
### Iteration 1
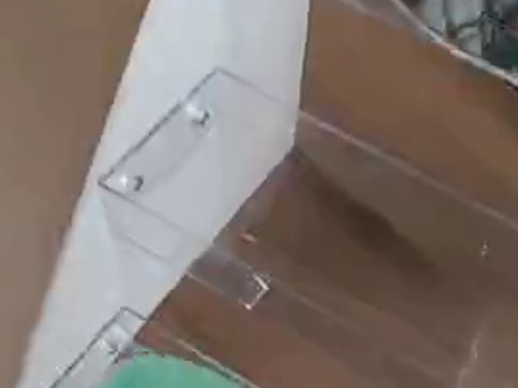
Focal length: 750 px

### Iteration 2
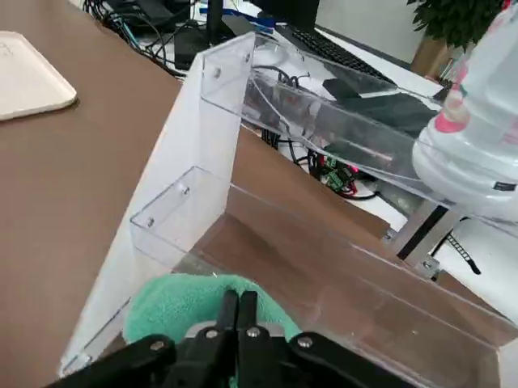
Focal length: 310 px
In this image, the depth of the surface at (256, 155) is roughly 50.0 cm.
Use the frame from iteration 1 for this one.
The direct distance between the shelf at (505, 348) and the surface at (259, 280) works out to 13.9 cm.
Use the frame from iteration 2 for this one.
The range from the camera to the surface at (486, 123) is 15.8 cm.
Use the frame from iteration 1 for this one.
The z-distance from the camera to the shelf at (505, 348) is 38.9 cm.
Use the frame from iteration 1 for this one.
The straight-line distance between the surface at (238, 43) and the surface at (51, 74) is 20.3 cm.
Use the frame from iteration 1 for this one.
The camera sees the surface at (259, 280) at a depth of 41.1 cm.
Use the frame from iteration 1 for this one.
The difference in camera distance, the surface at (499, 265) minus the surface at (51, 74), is -7.6 cm.
